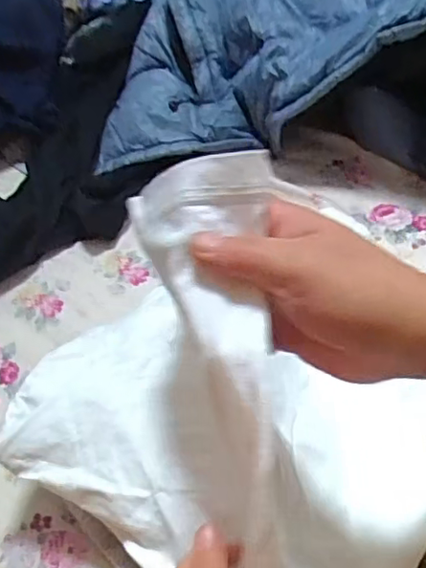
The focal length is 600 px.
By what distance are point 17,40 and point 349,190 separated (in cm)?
46.1

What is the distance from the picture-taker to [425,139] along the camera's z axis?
28.64 inches

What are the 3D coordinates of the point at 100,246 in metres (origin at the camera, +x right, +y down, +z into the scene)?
(-0.130, -0.042, 0.691)

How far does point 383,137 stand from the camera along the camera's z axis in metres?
0.754

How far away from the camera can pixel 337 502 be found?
389mm

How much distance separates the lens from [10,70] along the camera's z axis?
78.2cm

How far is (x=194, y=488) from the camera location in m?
0.395

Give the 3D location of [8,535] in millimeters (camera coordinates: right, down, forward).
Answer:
(-164, 201, 460)

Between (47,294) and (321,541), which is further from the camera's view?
(47,294)

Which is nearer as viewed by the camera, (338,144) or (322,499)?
(322,499)

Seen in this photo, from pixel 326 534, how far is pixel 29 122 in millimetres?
639

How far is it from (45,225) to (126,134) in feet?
0.526

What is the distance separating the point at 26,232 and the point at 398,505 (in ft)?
1.611

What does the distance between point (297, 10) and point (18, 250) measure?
0.445 meters

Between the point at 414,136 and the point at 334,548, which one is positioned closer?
the point at 334,548

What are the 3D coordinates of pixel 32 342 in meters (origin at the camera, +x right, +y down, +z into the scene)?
(-0.183, 0.061, 0.599)

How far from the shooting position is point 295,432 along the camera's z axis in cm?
40.5

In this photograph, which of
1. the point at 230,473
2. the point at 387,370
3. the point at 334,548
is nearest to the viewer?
the point at 387,370

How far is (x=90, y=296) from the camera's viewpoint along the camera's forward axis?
63.2 cm

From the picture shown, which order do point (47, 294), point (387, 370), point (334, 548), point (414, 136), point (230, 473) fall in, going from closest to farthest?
point (387, 370) < point (334, 548) < point (230, 473) < point (47, 294) < point (414, 136)

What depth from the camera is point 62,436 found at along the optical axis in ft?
1.359

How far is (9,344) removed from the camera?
59.9 cm
